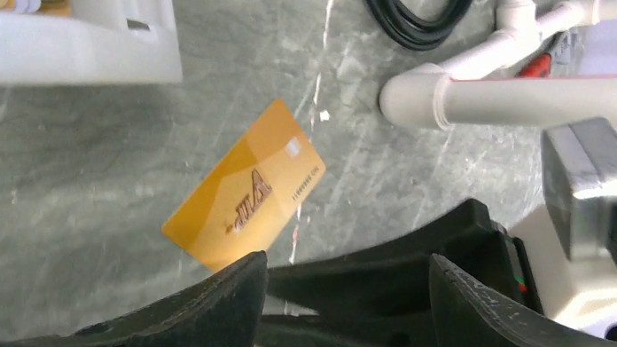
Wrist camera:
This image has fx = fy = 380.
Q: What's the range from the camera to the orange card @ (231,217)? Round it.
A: 19cm
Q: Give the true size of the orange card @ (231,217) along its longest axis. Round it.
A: 8cm
